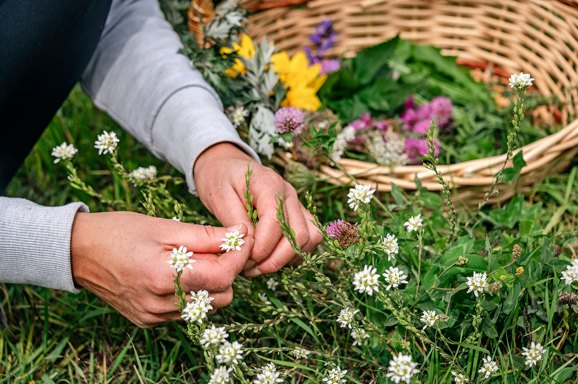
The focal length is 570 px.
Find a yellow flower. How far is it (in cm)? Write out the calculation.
Location: (240, 51)
Edge pixels: (229, 76), (248, 35)
Apparent size = sqrt((248 - 229)^2 + (76 - 35)^2) = 45 px
Real size ≈ 4.2 cm
Distance = focal length * real size / apparent size = 570 * 4.2 / 45 = 53.2 cm
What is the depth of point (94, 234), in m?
0.339
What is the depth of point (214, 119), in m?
0.422
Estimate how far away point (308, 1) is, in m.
0.648
